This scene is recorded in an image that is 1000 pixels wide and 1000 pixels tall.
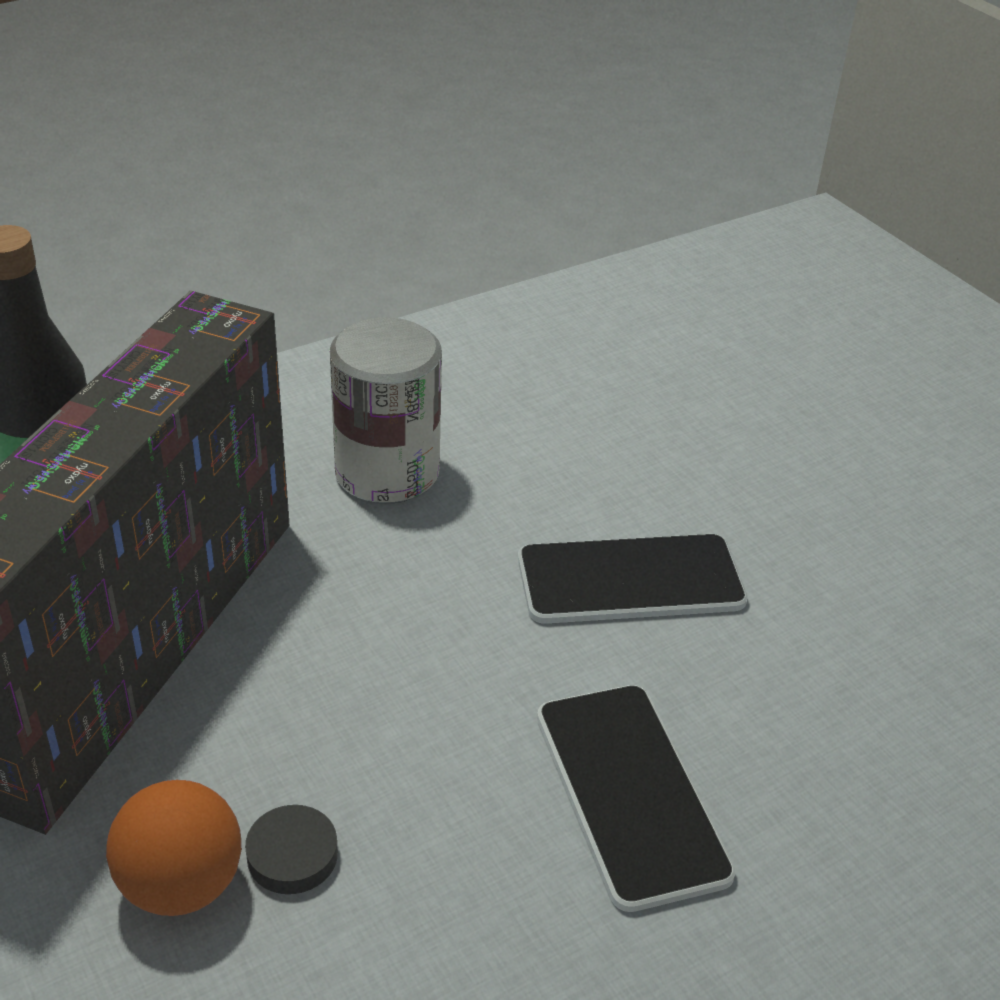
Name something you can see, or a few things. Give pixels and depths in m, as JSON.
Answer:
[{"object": "phone", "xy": [630, 578], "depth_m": 0.900}, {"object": "ball", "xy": [174, 847], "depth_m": 0.668}]

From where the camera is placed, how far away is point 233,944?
69.7 cm

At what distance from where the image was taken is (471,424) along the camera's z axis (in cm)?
103.0

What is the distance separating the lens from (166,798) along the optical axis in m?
0.68

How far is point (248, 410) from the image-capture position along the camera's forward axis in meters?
0.83

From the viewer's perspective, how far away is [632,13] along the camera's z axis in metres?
3.63

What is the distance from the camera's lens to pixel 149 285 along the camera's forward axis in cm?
253.2

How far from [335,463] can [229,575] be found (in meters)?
0.13

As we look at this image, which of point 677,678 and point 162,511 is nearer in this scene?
point 162,511

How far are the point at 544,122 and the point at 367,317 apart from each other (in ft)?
2.91

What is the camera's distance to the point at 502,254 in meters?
2.67

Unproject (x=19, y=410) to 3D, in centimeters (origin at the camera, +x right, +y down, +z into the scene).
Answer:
(-27.8, -5.2, 80.0)

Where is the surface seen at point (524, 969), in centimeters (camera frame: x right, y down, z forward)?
(1.2, 23.6, 69.3)

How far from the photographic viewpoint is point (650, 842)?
0.74m

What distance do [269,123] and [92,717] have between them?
250.4 cm

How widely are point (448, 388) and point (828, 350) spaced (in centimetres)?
31.6

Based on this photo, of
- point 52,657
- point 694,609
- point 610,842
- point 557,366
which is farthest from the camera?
point 557,366

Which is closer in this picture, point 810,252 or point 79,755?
point 79,755
